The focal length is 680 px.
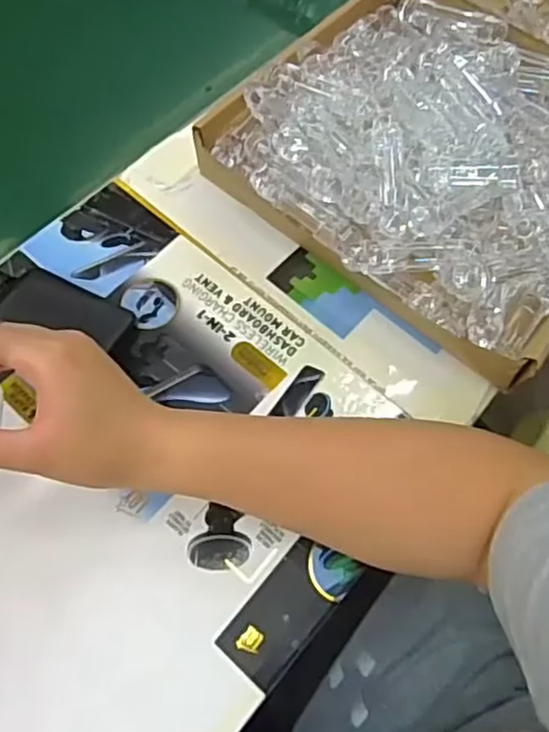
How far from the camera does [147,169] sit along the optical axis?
54.8cm

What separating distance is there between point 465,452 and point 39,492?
257 millimetres

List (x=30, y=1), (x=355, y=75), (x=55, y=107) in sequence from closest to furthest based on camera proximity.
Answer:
(x=355, y=75), (x=30, y=1), (x=55, y=107)

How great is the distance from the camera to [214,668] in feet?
1.342

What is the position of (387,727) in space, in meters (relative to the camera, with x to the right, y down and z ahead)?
(0.083, 0.254, 0.519)

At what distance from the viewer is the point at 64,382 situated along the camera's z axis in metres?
0.358

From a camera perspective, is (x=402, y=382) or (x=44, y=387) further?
(x=402, y=382)

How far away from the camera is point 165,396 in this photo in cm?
47.3

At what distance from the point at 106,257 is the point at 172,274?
0.054 meters

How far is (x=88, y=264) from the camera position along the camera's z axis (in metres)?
0.516

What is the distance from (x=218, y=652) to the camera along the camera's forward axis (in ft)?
1.353

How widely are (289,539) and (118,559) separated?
0.102 metres

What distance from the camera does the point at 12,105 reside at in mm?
798

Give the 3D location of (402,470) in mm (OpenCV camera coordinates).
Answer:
(75, 59, 401)

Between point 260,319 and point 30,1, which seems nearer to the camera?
point 260,319

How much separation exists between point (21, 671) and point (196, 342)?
0.215 metres

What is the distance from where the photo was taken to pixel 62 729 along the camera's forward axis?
39.9 centimetres

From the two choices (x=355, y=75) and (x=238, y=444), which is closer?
(x=238, y=444)

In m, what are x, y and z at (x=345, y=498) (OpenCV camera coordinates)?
(0.043, 0.076, 0.408)

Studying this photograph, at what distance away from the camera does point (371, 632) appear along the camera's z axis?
0.541 m

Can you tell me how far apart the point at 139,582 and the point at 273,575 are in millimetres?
78

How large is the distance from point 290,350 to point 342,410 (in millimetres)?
57

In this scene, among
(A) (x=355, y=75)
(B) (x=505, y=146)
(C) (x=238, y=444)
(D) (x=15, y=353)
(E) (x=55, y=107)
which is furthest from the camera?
(E) (x=55, y=107)
